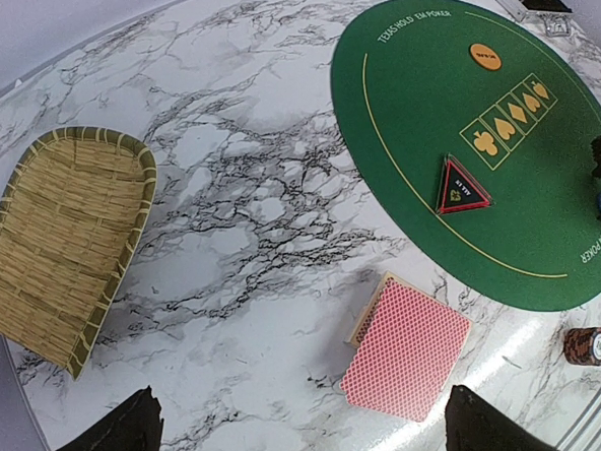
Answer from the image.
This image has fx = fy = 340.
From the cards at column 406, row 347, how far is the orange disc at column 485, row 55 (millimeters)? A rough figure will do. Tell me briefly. Estimated: 410mm.
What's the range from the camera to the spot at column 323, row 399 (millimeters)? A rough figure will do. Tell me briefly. The camera is 247mm from the spot at column 323, row 399.
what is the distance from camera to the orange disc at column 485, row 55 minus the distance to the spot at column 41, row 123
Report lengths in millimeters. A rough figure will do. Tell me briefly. The orange disc at column 485, row 55 is farther by 83mm.
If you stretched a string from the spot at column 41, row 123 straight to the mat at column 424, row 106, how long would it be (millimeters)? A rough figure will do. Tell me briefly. Somewhere around 443mm.
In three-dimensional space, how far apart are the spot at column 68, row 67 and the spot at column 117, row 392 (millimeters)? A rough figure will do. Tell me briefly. 388mm
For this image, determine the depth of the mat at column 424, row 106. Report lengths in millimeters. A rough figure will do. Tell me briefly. Maybe 348mm.
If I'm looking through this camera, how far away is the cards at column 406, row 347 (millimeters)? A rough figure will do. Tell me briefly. That's 232mm.
